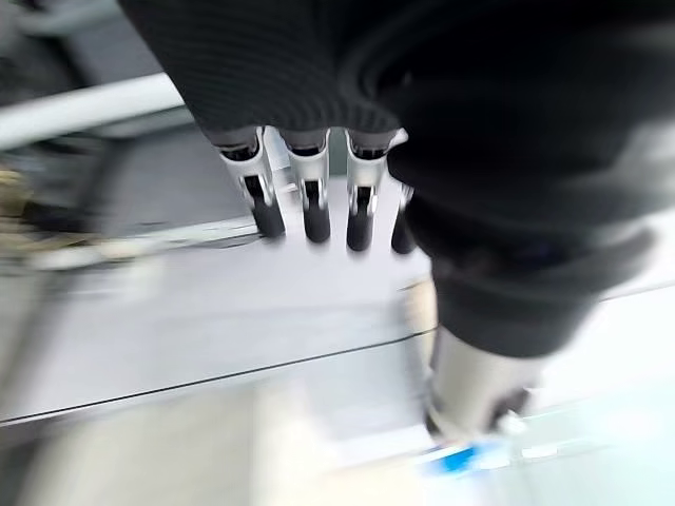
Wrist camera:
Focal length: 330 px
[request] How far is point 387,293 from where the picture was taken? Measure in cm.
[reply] 82.0cm.
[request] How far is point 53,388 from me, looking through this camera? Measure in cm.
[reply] 70.1cm.
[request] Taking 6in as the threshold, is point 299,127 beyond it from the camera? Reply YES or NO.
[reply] NO.
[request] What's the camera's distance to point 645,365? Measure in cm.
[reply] 70.2cm.
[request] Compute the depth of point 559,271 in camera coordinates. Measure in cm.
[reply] 6.3cm.
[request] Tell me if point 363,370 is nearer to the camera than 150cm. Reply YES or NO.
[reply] YES.
